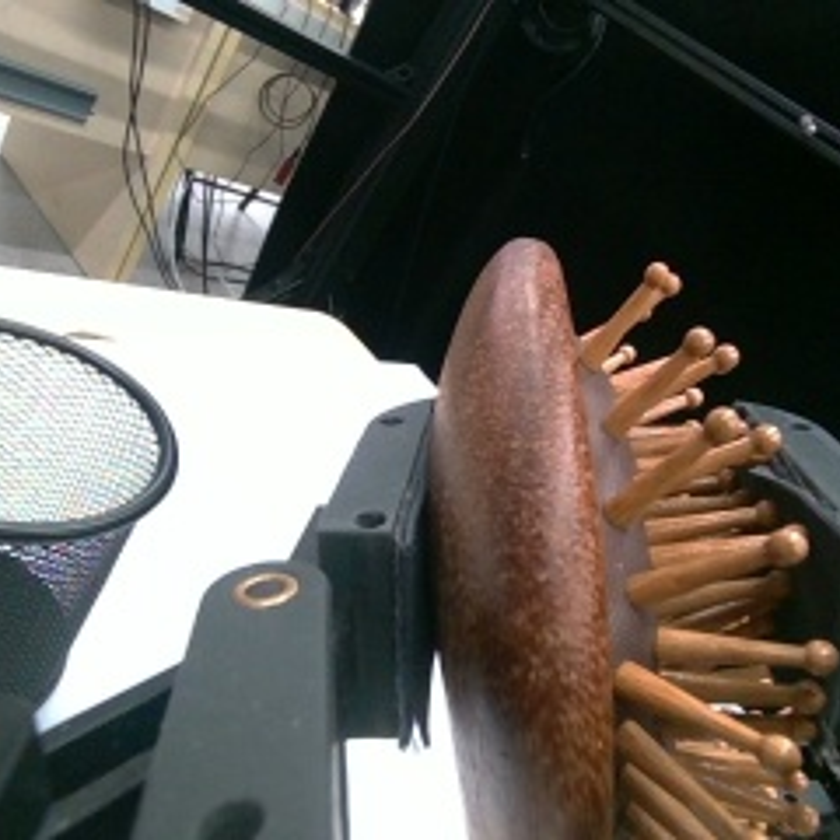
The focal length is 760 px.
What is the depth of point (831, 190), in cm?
112.4
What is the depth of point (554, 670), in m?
0.07
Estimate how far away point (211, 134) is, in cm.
152.6
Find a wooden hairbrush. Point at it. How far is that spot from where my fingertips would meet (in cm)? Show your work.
Where the fingertips would meet: pixel (574, 470), depth: about 11.4 cm
Wooden hairbrush: pixel (652, 656), depth: about 8.5 cm
Forward = object depth - fingertip depth = 8.5 - 11.4 = -2.9 cm
Right of the fingertips: about 0.6 cm
Down from the fingertips: about 1.9 cm
Straight-line distance = sqrt(forward^2 + right^2 + down^2) = sqrt((-2.9)^2 + 0.6^2 + 1.9^2) = 3.5 cm
